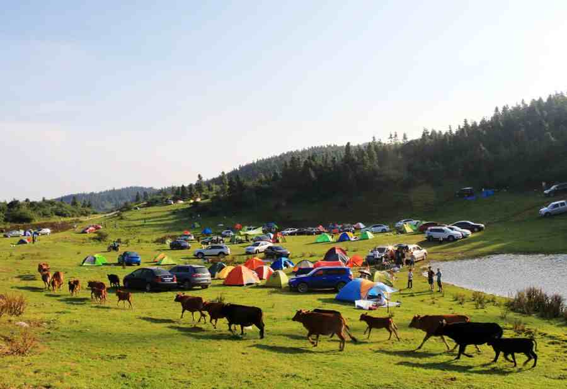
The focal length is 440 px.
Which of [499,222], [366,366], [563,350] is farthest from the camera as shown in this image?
[499,222]

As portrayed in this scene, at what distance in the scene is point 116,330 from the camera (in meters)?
16.2

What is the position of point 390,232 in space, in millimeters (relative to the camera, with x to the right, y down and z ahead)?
(15567, 5556, 64500)

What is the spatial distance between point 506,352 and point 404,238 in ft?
134

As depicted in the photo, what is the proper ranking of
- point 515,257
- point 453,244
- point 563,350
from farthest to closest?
point 453,244, point 515,257, point 563,350

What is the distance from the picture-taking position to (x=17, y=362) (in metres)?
11.7

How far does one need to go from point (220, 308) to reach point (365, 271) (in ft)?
53.5

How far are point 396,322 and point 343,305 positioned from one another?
4.41 metres

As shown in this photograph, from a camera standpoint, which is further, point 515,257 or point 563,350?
point 515,257

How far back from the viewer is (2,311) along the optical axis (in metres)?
16.2

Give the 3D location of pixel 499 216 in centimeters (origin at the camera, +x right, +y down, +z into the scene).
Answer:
(3121, 313, 6381)

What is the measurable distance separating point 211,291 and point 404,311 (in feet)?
38.7

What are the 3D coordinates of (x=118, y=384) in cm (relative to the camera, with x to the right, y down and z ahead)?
(-399, 459, 1066)

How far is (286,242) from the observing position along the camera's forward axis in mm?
63562

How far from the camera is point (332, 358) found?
45.1ft

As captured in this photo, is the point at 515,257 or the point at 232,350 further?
the point at 515,257

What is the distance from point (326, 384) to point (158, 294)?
16.7 metres

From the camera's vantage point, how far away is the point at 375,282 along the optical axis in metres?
24.8

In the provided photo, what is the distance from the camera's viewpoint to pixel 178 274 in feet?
90.6

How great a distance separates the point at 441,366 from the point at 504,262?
26.7m

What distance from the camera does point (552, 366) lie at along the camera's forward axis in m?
13.7

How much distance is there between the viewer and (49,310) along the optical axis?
1923 centimetres

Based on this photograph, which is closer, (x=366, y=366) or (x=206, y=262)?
(x=366, y=366)
